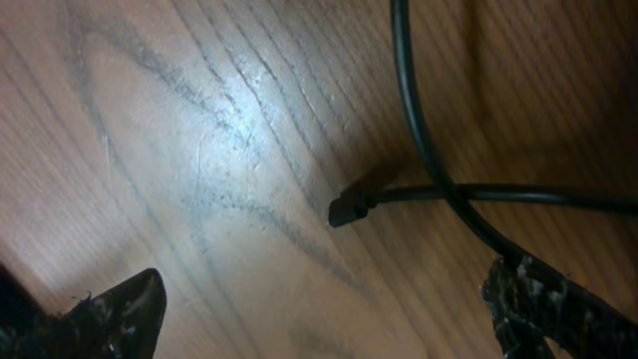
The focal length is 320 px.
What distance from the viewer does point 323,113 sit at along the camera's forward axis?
137 mm

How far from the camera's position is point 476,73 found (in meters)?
0.120

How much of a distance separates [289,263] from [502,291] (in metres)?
0.102

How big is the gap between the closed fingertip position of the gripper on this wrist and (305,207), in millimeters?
62

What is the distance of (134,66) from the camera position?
0.148 metres

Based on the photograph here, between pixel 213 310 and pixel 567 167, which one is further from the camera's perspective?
pixel 213 310

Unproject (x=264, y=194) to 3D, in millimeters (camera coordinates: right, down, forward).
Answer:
(-25, 8, 155)

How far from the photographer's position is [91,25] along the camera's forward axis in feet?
0.480

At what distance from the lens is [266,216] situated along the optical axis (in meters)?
0.159

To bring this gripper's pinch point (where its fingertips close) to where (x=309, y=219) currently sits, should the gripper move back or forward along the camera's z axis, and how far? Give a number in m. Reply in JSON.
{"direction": "forward", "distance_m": 0.060}

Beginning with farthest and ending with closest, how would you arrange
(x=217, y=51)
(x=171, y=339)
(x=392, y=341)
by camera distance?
(x=171, y=339), (x=392, y=341), (x=217, y=51)

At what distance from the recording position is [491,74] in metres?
0.119

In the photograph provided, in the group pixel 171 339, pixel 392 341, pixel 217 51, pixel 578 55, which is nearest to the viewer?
pixel 578 55

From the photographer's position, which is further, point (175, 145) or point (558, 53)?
point (175, 145)

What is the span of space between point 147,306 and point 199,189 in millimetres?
82

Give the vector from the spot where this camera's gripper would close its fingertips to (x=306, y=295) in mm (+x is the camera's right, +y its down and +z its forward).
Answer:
(-5, 27, 75)

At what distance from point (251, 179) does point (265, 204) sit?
0.046 ft

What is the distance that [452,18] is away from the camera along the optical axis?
0.381 feet

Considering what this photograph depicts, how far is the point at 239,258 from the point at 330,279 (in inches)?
1.93

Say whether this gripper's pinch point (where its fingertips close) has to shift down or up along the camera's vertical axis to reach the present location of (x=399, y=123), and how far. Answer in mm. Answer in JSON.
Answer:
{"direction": "up", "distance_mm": 57}

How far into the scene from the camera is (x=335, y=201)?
14.8cm

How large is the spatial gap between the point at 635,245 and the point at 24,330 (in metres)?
0.342

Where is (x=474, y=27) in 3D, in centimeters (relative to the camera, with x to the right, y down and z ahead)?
(5.7, -5.4, 11.6)

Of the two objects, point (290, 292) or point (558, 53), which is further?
point (290, 292)

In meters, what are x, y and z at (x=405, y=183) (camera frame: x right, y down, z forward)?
(0.038, 0.003, 0.140)

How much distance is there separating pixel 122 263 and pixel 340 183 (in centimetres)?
14.2

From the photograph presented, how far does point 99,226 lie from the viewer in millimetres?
185
